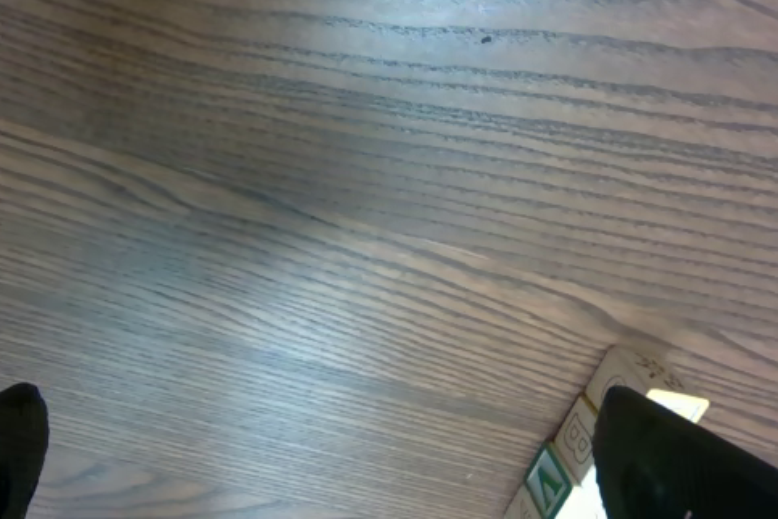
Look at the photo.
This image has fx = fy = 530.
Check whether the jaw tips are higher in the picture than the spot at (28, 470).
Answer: Yes
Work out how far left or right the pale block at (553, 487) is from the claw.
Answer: Right 11.7 centimeters
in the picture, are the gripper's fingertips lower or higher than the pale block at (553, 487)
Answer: Higher
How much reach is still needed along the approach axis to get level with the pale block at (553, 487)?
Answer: 10.0 centimeters
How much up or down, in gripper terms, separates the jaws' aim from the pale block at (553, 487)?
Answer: Down 15.0 centimeters
